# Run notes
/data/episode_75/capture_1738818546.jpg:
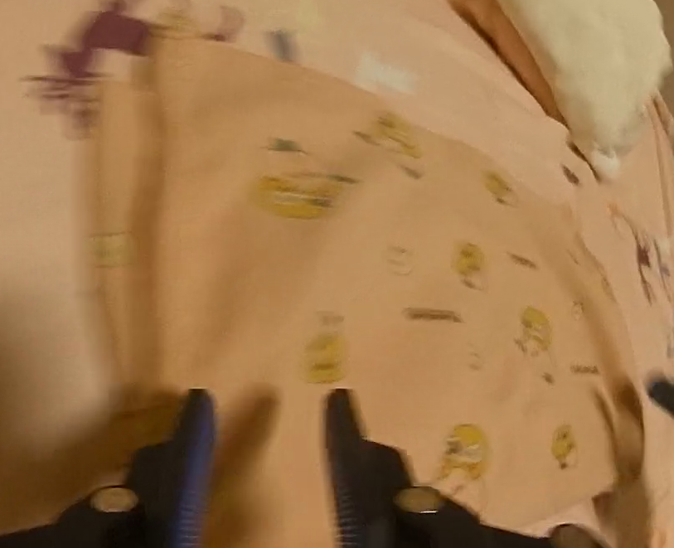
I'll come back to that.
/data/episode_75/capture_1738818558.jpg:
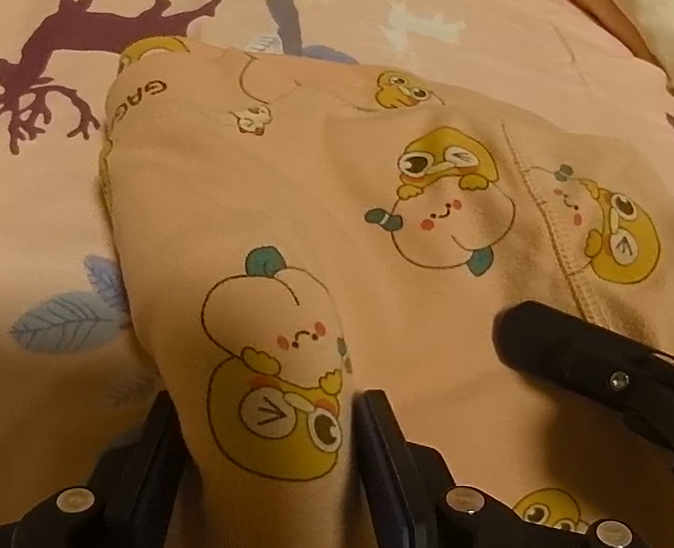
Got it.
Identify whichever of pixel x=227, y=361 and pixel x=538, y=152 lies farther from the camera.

pixel x=538, y=152

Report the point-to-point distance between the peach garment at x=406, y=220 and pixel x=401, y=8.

~17.1 cm

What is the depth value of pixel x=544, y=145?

~17.6 cm

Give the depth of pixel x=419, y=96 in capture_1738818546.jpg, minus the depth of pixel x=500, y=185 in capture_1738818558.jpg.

14.7 cm

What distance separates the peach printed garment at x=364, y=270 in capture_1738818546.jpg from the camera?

~19.4 cm

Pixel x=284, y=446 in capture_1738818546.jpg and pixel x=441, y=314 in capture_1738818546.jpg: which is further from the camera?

pixel x=441, y=314 in capture_1738818546.jpg

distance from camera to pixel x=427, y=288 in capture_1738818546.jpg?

~21.4 cm

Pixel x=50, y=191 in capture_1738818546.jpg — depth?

~13.7 cm

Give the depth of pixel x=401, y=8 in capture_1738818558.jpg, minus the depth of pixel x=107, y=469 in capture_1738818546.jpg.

13.8 cm

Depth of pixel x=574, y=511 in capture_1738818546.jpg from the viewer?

~26.1 cm

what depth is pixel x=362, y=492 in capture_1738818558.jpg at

~9.9 cm

